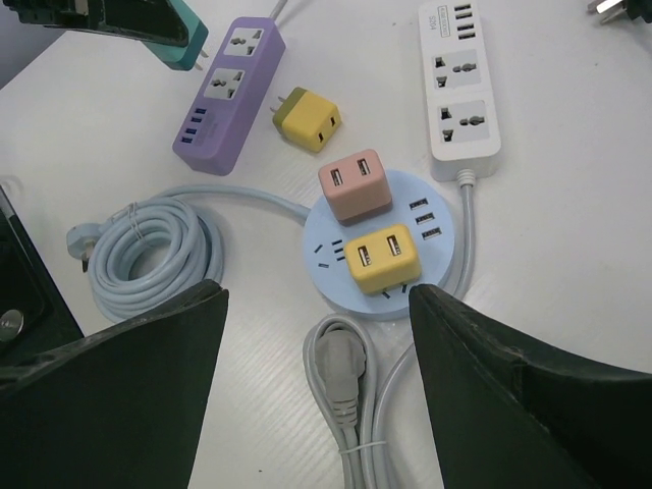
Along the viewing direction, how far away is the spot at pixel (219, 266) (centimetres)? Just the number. 33.0
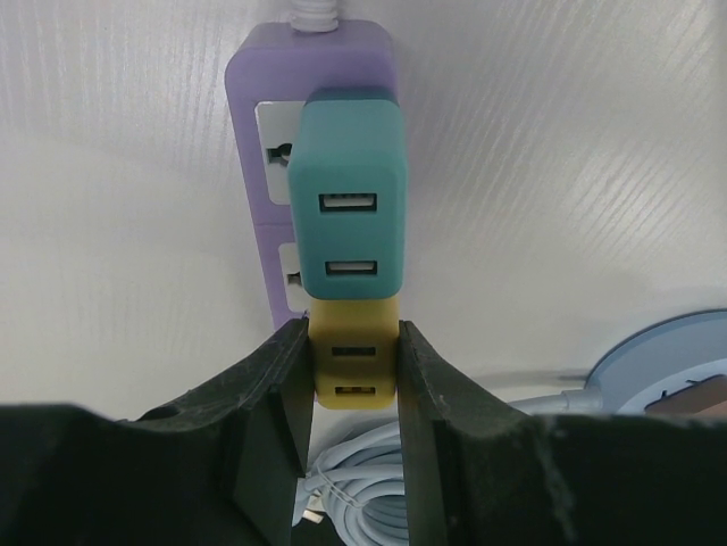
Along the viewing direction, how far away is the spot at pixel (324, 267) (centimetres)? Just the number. 10.6
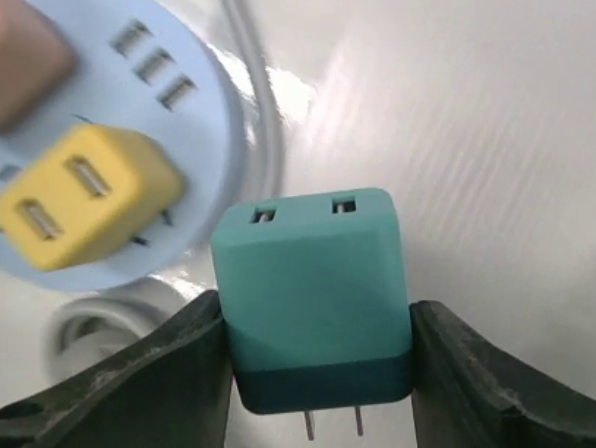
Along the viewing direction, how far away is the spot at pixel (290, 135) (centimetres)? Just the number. 22.4
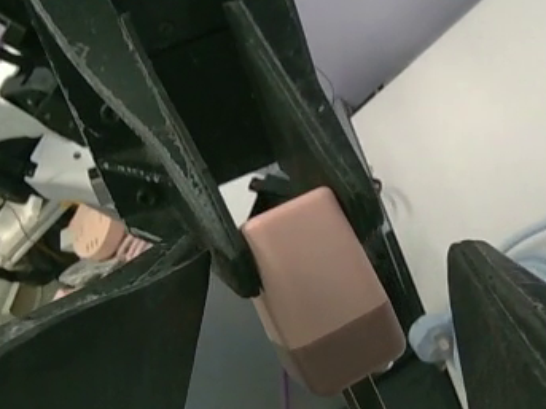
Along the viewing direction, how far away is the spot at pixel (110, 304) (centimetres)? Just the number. 9.8
